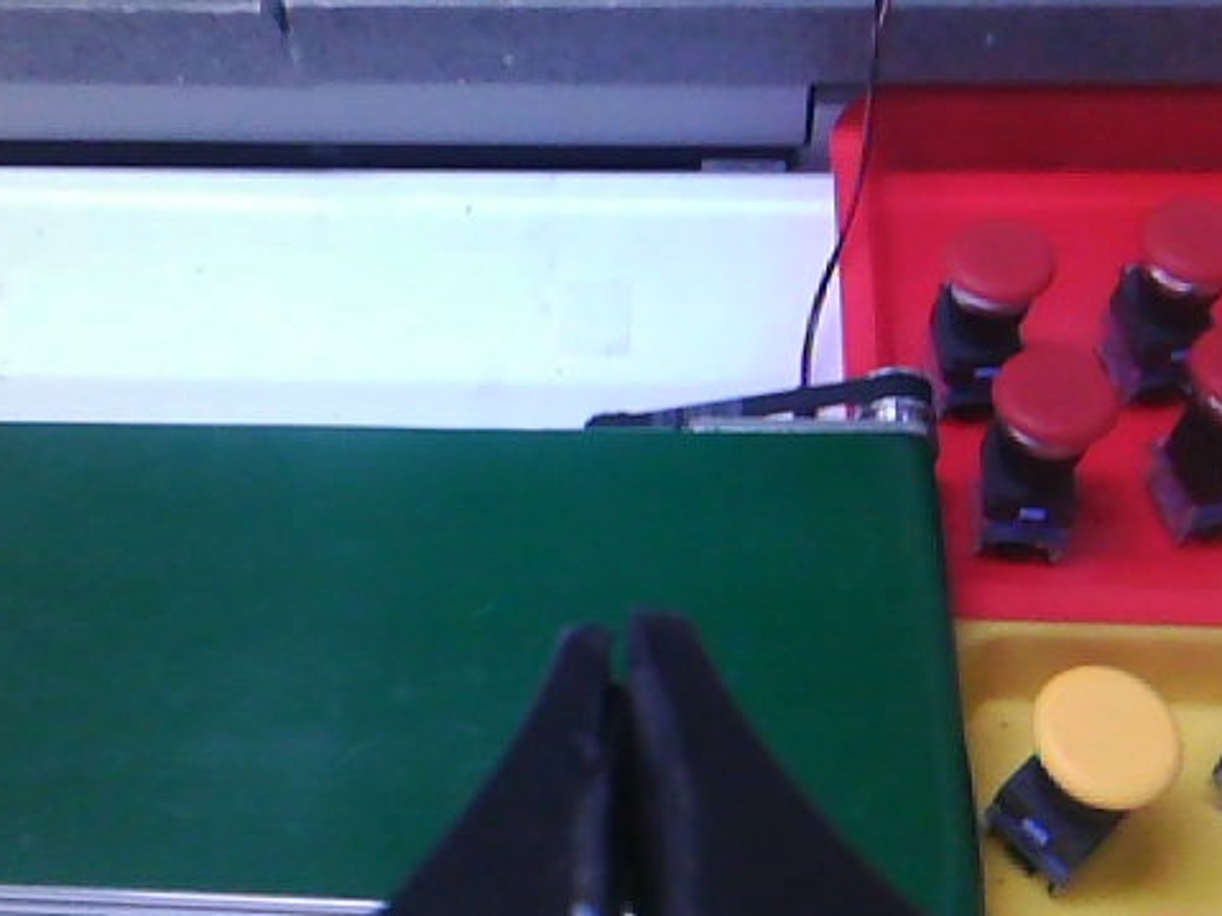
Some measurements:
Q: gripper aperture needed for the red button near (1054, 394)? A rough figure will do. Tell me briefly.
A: 0.04 m or so.
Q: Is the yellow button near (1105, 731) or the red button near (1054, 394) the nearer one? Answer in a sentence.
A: The yellow button is closer.
